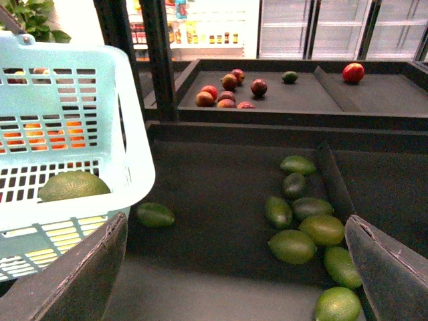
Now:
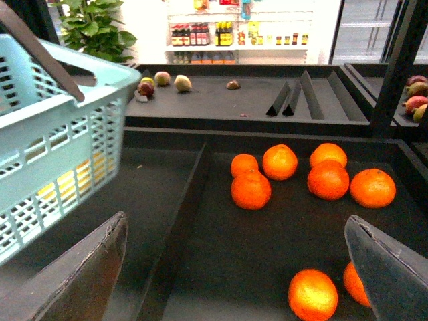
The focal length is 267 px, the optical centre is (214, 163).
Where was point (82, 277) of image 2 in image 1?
on the gripper
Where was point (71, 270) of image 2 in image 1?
on the gripper
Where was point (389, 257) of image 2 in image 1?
on the gripper
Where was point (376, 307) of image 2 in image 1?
on the gripper
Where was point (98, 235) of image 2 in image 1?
on the gripper
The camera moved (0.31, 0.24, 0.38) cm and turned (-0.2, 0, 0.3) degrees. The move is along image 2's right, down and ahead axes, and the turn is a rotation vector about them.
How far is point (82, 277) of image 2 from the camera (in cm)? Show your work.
In image 1: it moves with the camera, so can't triangulate
Depth ≈ 7.1 cm
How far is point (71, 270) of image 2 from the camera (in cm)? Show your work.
In image 1: it moves with the camera, so can't triangulate
Depth ≈ 6.8 cm
